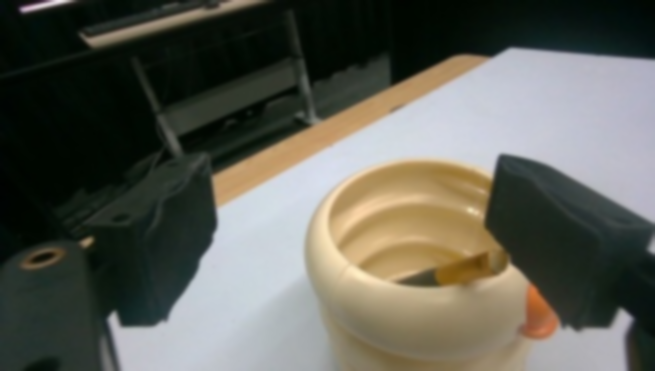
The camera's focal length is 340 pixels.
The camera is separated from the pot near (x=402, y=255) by twenty-one centimetres.
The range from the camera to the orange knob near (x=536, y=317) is eleven centimetres.
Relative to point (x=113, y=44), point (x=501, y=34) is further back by fifteen centimetres.
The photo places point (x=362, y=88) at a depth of two hundred twenty-three centimetres.
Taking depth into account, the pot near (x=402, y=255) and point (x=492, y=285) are ten centimetres apart.
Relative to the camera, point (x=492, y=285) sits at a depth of eleven centimetres.
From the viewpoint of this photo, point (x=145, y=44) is eighty-seven centimetres away.
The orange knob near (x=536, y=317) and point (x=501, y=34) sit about one hundred eleven centimetres from each other.
